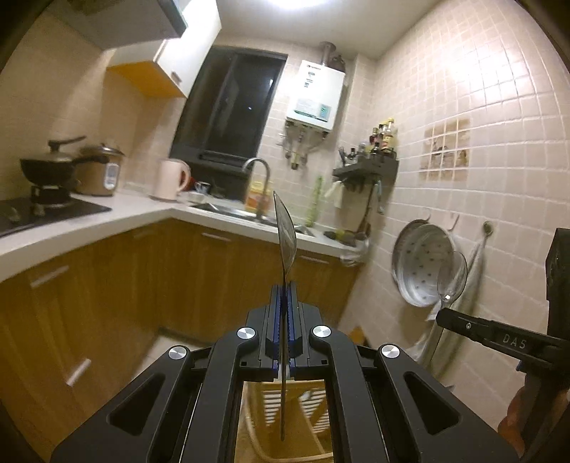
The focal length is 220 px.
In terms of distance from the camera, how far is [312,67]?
4.215ft

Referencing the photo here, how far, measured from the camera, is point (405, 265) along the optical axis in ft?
2.311

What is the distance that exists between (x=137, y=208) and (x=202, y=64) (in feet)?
4.917

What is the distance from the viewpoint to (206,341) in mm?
1180

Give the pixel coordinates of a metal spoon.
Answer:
(285, 231)

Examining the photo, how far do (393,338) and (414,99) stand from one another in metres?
1.118

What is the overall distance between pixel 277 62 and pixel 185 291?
185.0 cm

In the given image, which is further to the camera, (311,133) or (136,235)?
(311,133)

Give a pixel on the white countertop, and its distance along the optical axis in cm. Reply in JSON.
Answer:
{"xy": [107, 217], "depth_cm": 52.6}

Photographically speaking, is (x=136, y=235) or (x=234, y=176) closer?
(x=136, y=235)

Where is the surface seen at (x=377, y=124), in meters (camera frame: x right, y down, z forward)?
(0.607, -0.739, 1.214)

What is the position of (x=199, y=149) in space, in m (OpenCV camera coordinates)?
(-0.669, -0.681, 1.528)

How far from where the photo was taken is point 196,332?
1159 millimetres

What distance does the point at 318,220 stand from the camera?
5.046ft

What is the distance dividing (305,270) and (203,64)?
1859mm

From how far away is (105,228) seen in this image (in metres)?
0.492

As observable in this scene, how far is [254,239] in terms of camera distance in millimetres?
1059

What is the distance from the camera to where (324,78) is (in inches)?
51.40

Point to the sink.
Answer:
(236, 212)

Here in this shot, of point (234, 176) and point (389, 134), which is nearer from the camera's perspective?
point (389, 134)
